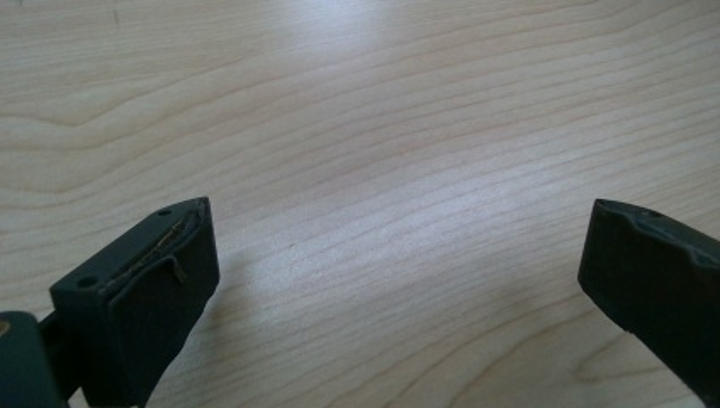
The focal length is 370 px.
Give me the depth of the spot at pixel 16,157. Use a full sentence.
Along the camera's viewing axis, the spot at pixel 16,157 is 11.5 centimeters out.
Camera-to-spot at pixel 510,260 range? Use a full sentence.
The camera is separated from the spot at pixel 510,260 by 10.9 centimeters.
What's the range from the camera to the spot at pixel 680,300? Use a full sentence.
The scene depth at the spot at pixel 680,300 is 6.4 centimeters.
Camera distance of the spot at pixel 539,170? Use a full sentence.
The estimated depth of the spot at pixel 539,170 from the camera is 12.2 centimeters.
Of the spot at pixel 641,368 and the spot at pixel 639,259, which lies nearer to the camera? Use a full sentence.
When the spot at pixel 641,368 and the spot at pixel 639,259 are compared by distance to the camera, the closer is the spot at pixel 639,259.
